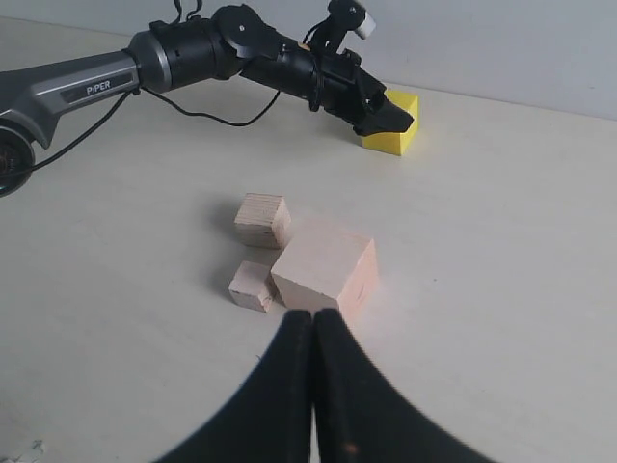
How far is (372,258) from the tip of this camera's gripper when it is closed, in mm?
386

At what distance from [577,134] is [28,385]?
73.8 cm

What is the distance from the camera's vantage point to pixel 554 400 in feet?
1.420

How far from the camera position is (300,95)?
0.560m

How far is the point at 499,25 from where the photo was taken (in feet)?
2.013

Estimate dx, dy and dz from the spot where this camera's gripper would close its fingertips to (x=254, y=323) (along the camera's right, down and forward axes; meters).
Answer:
(-0.062, 0.091, 0.422)

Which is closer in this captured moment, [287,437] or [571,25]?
[287,437]

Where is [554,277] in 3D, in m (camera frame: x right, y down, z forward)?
(0.261, 0.066, 0.506)

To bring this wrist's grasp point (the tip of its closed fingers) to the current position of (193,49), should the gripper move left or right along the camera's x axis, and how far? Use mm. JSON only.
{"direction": "left", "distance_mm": 116}

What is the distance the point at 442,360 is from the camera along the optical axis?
18.70 inches

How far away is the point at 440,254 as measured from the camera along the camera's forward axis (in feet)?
1.807

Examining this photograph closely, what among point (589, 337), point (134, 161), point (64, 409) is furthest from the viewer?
point (134, 161)

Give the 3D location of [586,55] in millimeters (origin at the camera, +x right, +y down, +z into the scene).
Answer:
(341, -194, 586)

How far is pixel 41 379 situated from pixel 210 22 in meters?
0.441

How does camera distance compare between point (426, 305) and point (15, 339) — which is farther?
point (15, 339)

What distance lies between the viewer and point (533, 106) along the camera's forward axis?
669 mm

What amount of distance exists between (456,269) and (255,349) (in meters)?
0.240

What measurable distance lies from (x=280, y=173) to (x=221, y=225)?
0.114 metres

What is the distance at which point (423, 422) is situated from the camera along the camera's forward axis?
7.1 centimetres

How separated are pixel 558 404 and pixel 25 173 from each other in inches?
20.45

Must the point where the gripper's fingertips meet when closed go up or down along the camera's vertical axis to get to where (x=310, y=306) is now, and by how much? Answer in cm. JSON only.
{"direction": "down", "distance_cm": 6.3}

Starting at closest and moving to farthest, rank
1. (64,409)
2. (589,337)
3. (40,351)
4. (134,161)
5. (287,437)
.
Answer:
(287,437) < (589,337) < (64,409) < (40,351) < (134,161)

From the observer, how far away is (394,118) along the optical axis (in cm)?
60.0

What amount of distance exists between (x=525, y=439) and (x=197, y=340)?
1.126 feet

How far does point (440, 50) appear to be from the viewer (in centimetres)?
68.6

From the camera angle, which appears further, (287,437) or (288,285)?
(288,285)

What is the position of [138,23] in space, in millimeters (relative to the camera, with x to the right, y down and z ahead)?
(-355, -401, 1008)
